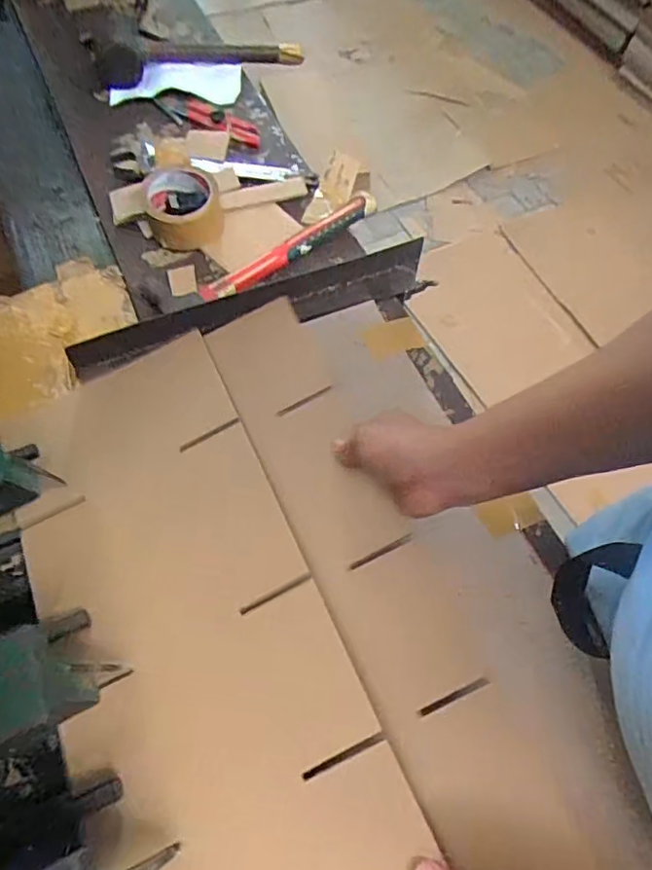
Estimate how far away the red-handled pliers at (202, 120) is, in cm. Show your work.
Edge pixels: (155, 98), (261, 145)
Actual size across the view ≈ 17.6 cm
Apparent size = sqrt((261 - 155)^2 + (145 - 98)^2) = 116 px
Focal length ≈ 570 px
Depth = focal length * actual size / apparent size = 570 * 17.6 / 116 = 86.5 cm
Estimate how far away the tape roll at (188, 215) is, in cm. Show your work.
Edge pixels: (183, 167), (183, 252)
Actual size across the view ≈ 10.9 cm
Apparent size = 252 - 167 = 85 px
Depth = focal length * actual size / apparent size = 570 * 10.9 / 85 = 73.1 cm
